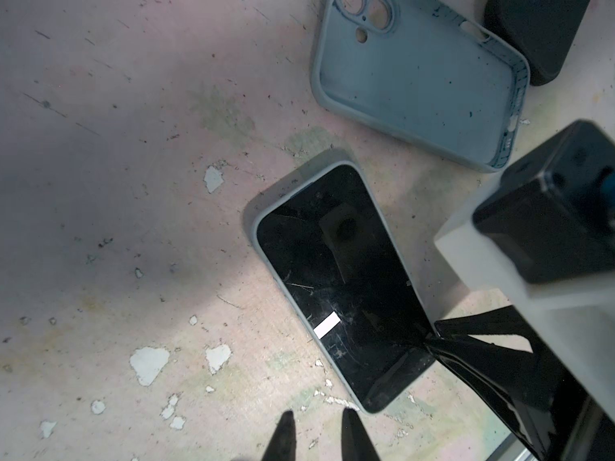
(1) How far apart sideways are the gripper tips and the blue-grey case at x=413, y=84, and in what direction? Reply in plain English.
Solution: Estimate: 6.4 centimeters right.
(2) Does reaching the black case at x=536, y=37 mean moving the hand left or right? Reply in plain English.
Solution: Easy: right.
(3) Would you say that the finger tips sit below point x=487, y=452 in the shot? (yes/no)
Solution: No.
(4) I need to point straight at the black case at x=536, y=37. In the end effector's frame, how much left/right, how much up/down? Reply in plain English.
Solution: Move 15.3 centimeters right and 13.4 centimeters up.
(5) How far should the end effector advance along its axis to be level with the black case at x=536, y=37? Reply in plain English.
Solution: Estimated 16.8 centimeters.
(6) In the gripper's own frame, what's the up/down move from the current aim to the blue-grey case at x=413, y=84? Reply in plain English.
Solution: A correction of 10.6 centimeters up.
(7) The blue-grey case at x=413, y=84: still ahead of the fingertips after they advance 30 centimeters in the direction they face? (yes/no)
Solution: No.
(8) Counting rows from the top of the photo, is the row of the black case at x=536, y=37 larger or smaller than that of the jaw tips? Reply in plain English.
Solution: The row number is smaller for the black case at x=536, y=37.
